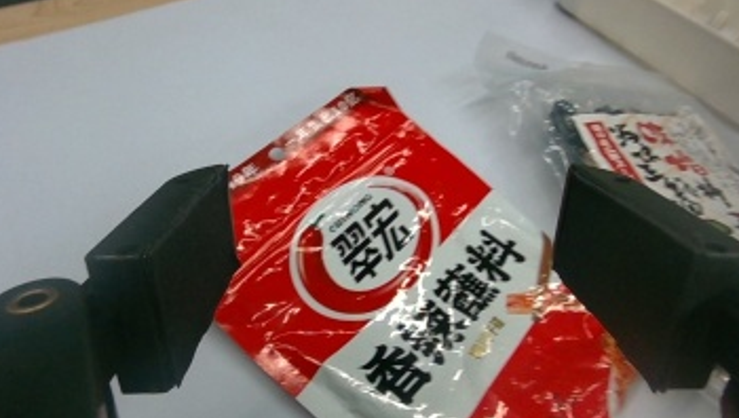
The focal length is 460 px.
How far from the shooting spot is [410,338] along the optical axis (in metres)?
0.207

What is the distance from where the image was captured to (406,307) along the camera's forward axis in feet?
0.712

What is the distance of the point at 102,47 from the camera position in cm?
30.6

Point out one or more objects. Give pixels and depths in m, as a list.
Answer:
- red packet [404,286]: 0.224 m

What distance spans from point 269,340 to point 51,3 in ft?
1.101

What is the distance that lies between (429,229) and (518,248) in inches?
1.91

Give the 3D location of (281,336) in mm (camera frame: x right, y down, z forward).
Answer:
(-38, 56, 199)

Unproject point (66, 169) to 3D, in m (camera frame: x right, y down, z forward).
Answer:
(-0.163, -0.021, 0.243)

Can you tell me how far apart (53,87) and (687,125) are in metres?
0.419

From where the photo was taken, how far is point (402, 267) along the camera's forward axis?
230mm

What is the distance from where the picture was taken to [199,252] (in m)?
0.085

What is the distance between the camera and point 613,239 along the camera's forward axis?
3.43 inches

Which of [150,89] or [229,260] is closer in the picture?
[229,260]

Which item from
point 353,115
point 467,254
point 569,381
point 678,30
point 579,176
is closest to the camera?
point 579,176

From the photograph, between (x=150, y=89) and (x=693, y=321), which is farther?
(x=150, y=89)

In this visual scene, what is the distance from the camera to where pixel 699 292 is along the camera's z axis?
0.072 metres

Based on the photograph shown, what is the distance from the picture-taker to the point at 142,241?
7.1cm

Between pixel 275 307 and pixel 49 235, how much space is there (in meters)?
0.118
